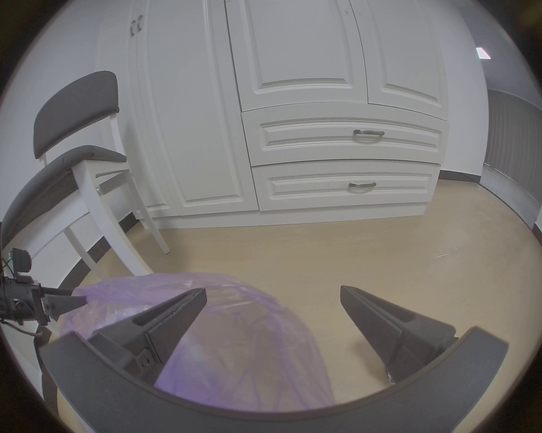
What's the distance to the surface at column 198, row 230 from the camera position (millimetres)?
Looks like 681 mm.
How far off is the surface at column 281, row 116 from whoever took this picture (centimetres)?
The surface at column 281, row 116 sits about 39.3 cm away.
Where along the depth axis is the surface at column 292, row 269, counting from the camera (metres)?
Roughly 0.434 m from the viewpoint.
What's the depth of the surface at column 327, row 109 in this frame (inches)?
14.3 in.
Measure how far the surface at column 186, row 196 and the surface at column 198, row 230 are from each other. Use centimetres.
Around 18.5 cm, point to point.
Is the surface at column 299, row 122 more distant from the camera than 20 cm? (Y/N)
Y
